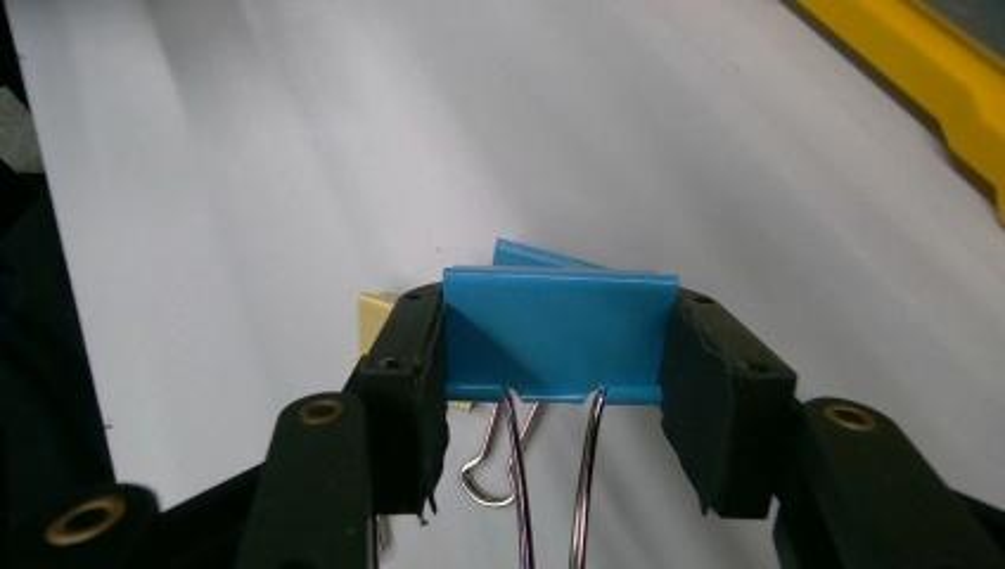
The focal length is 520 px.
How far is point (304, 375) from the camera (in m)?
0.175
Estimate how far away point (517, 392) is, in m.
0.084
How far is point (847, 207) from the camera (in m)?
0.161
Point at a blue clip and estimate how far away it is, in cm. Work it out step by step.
Position in the image: (555, 321)
Opposite edges: (447, 318), (665, 326)
Span in the image = sqrt((665 - 447)^2 + (326 - 318)^2) = 218 px
Physical span ≈ 3.5 cm
Depth = focal length * physical span / span in the image = 520 * 3.5 / 218 = 8.3 cm
